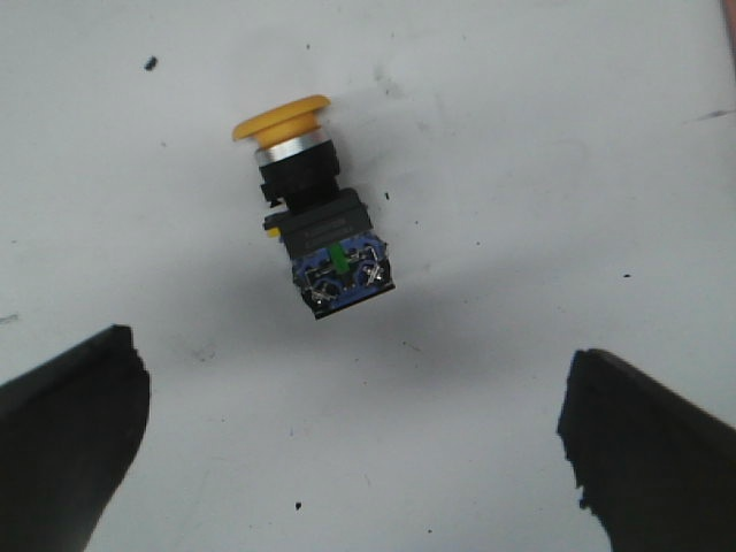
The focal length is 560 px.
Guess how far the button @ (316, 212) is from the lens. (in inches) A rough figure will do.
Roughly 8 in.
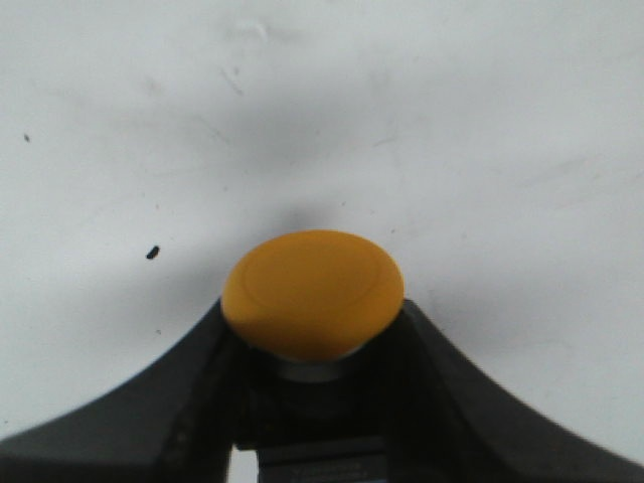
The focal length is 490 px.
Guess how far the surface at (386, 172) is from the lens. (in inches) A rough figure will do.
Roughly 7 in.
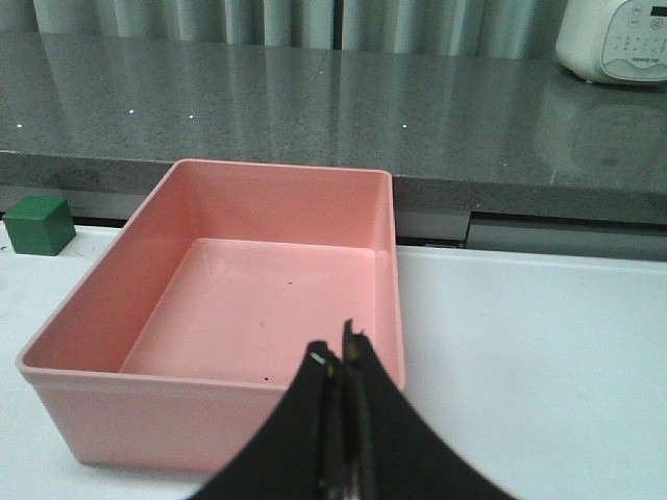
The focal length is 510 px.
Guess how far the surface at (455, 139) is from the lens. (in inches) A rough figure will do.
Roughly 27 in.
